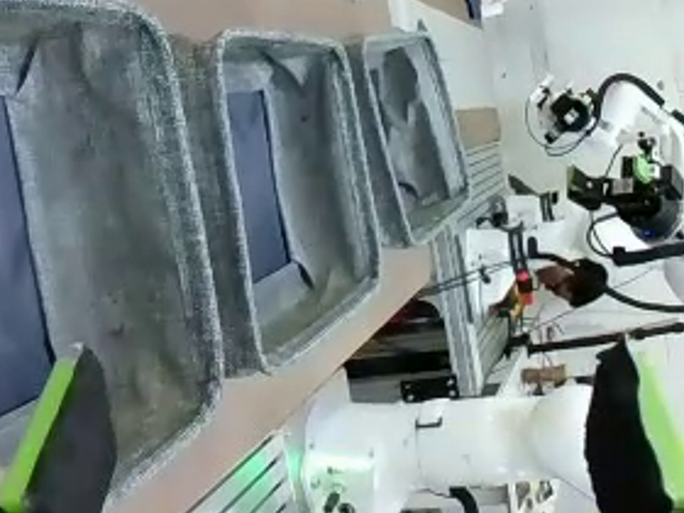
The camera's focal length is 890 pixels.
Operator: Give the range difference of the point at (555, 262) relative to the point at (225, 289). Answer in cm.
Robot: 184.2 centimetres
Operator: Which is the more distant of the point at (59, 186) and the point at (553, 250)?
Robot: the point at (553, 250)
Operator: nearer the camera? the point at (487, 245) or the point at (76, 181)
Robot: the point at (76, 181)
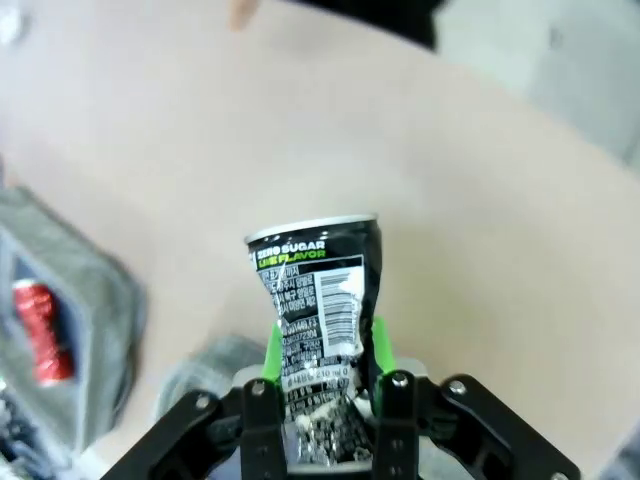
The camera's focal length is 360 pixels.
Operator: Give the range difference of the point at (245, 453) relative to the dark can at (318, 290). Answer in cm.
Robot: -3.2 centimetres
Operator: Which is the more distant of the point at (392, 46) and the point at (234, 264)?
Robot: the point at (234, 264)
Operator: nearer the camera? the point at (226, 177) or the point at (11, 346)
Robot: the point at (226, 177)
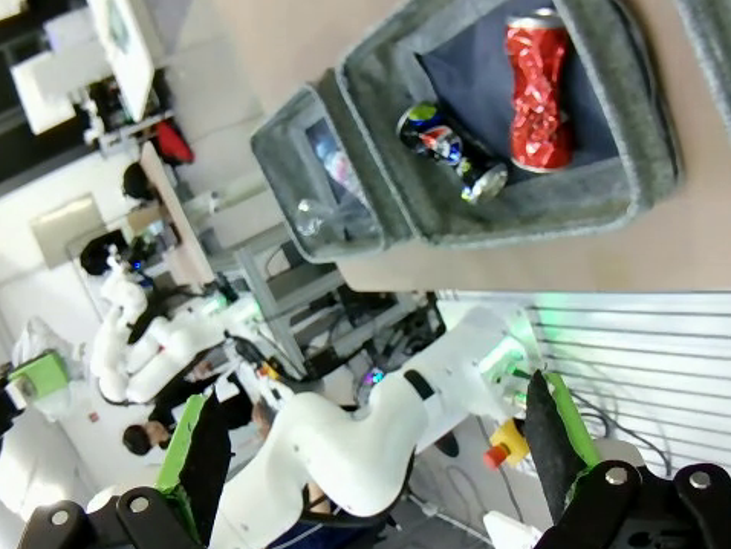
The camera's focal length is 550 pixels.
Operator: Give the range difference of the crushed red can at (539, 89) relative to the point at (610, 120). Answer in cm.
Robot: 7.6 centimetres
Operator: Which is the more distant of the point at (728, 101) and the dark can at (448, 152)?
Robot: the dark can at (448, 152)
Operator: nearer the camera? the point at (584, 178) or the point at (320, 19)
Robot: the point at (584, 178)
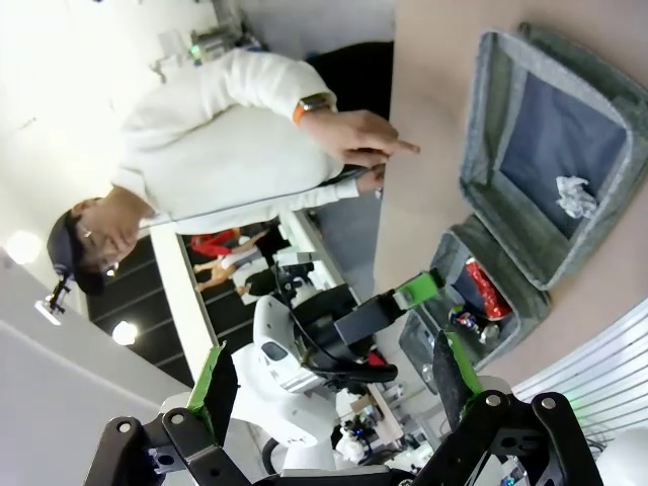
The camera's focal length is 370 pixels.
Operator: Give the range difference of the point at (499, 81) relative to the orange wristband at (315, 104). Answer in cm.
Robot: -18.3 centimetres
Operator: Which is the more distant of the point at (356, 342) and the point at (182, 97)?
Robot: the point at (182, 97)
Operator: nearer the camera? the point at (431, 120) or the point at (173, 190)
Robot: the point at (431, 120)
